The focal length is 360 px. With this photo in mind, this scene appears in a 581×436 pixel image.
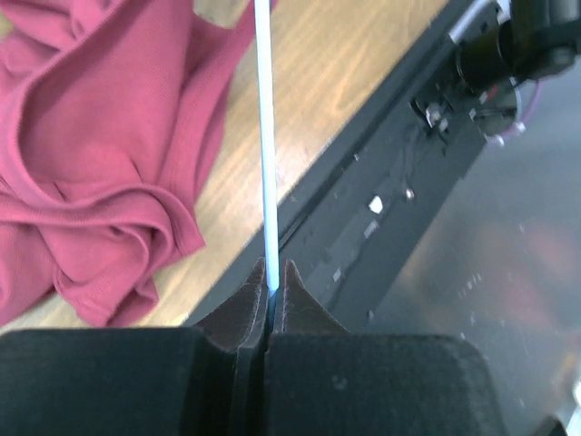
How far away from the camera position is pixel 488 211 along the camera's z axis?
450 millimetres

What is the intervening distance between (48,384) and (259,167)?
0.313m

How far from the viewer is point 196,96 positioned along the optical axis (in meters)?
0.289

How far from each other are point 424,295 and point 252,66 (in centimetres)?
30.8

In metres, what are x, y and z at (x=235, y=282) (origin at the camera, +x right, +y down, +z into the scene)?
(-0.053, 0.056, 0.328)

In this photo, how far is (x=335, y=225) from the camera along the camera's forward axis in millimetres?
368

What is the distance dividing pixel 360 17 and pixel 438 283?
311 millimetres

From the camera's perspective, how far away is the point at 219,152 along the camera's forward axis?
0.318 m

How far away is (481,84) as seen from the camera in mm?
411

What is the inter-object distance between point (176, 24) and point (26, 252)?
0.187 m

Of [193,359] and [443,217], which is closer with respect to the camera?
[193,359]

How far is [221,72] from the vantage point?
11.56 inches

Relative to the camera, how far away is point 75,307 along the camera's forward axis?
0.760 ft

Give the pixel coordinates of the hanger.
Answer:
(264, 136)

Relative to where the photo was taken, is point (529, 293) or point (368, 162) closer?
point (368, 162)

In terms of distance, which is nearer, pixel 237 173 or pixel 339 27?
pixel 237 173

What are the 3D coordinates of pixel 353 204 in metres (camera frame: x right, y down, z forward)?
(0.064, -0.019, 0.376)

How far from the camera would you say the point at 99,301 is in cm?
23.1
